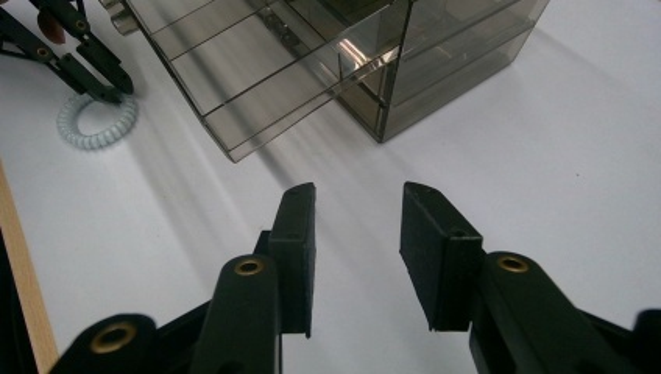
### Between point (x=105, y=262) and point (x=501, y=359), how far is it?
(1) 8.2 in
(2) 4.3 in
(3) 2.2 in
1

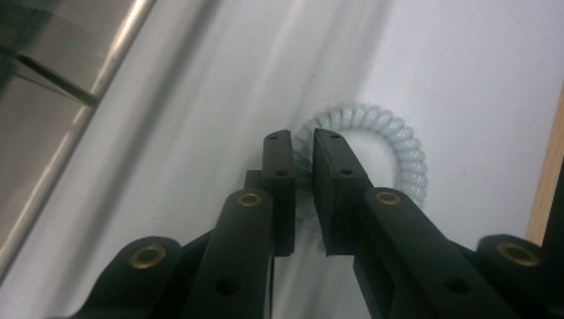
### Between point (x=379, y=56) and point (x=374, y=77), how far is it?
0.4 in.

